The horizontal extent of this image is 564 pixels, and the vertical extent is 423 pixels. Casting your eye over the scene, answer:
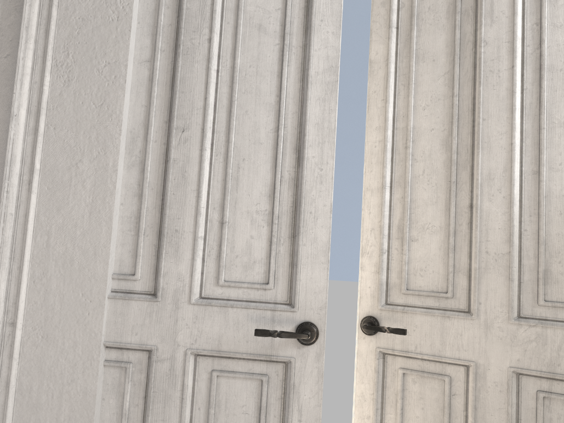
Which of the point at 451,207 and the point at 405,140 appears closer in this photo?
the point at 451,207

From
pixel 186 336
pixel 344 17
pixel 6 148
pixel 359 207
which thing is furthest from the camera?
pixel 359 207

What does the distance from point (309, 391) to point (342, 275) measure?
41.7 metres

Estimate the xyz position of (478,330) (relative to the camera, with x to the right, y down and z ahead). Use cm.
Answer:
(73, 42, 180)

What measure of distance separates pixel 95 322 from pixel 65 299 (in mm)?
139

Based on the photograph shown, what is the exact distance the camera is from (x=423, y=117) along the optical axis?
2.02 meters

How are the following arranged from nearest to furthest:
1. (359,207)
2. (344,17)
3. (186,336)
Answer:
(186,336) → (344,17) → (359,207)

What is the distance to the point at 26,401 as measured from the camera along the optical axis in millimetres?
1740

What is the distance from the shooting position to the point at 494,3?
6.27 ft

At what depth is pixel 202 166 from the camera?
5.80ft

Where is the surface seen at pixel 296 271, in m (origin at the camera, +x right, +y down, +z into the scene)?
(0.05, 0.20, 1.70)

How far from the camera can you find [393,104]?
82.3 inches

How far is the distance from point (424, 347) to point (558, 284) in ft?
1.74

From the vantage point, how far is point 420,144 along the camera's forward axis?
2.02 meters

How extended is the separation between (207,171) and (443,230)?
95 cm

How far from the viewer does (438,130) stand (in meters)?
1.99

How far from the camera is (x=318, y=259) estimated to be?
1691mm

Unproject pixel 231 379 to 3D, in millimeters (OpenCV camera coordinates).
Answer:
(-178, 573, 1705)

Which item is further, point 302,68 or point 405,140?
point 405,140

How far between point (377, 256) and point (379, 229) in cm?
12

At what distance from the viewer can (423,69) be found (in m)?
2.05

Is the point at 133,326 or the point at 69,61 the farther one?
the point at 69,61

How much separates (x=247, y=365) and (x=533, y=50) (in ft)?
5.16
